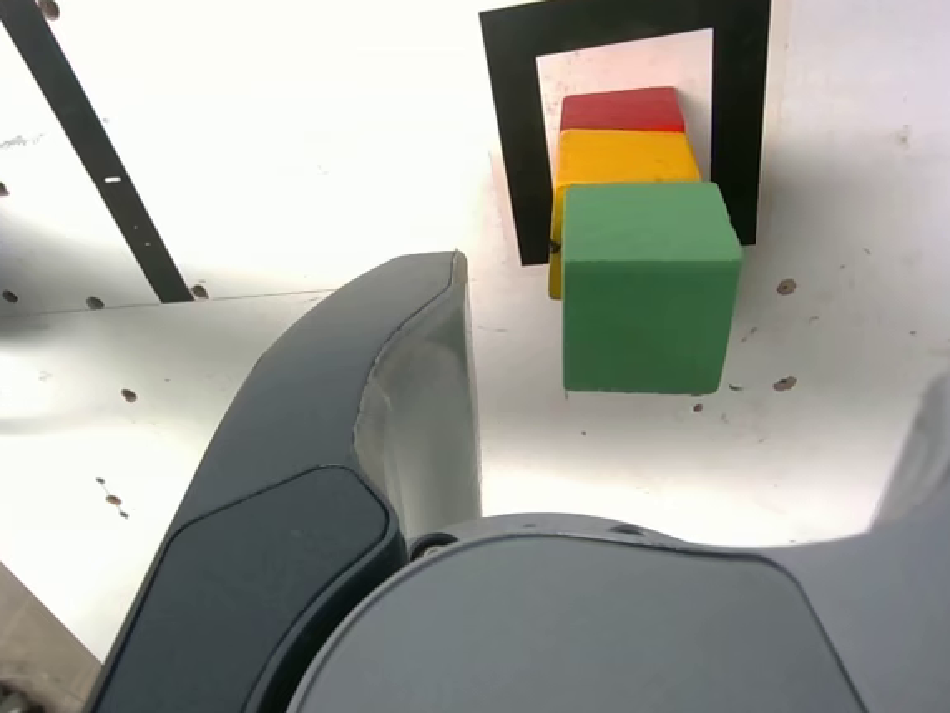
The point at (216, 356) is 0.000 m above the work surface.
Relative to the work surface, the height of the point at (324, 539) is 0.211 m.
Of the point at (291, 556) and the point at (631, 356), the point at (631, 356) is lower.
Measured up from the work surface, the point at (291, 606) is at 0.218 m.
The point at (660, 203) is 0.099 m above the work surface.
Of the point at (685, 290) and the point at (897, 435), the point at (897, 435) is lower.
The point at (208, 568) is 0.215 m above the work surface.
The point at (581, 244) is 0.118 m above the work surface.
